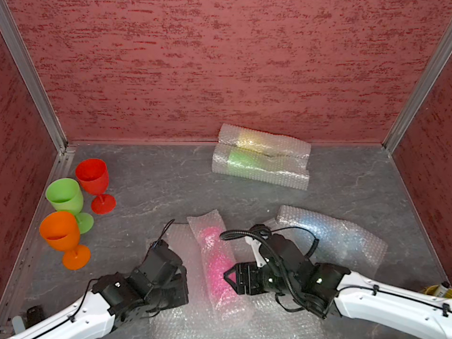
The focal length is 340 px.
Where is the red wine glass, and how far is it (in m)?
(93, 176), 0.920 m
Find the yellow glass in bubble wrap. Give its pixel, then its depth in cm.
(268, 144), 112.7 cm
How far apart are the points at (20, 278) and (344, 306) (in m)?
0.838
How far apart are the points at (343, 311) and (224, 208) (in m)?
0.536
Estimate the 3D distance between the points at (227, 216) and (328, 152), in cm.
45.4
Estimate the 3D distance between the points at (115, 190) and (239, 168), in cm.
40.7
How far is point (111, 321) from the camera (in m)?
0.548
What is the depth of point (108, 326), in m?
0.549
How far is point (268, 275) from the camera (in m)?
0.708
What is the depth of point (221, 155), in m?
1.089
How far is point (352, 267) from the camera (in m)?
0.926
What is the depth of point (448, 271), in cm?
98.0
